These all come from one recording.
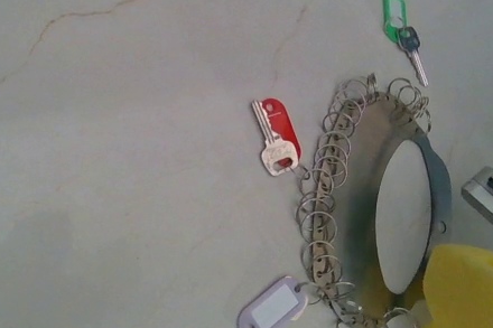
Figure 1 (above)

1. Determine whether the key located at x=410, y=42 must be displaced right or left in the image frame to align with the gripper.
left
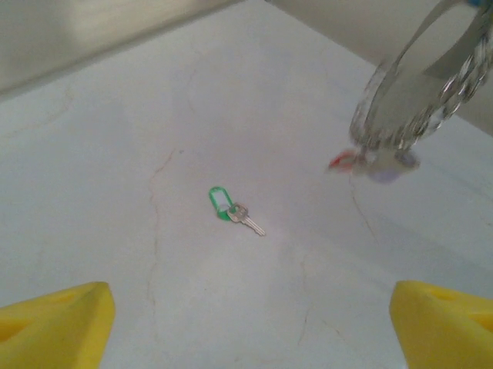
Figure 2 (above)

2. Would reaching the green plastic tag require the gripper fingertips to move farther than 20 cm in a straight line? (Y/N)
Y
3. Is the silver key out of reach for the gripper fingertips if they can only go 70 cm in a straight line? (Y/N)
N
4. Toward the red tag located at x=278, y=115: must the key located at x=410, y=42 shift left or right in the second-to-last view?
left
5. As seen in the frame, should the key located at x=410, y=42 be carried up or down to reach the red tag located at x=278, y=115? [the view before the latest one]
down
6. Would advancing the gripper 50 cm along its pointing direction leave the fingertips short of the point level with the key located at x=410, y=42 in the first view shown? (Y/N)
N
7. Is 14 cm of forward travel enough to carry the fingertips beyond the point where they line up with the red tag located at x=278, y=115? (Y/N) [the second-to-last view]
N
